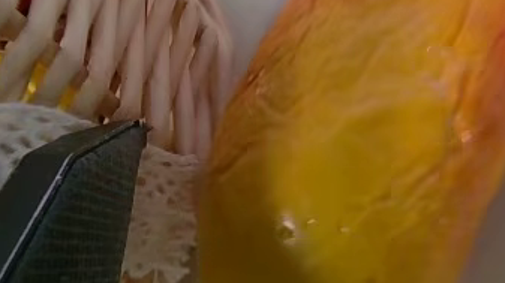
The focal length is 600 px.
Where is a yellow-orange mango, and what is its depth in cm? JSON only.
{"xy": [376, 163], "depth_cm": 9.1}
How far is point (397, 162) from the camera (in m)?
0.091
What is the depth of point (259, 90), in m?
0.102
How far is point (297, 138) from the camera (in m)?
0.093
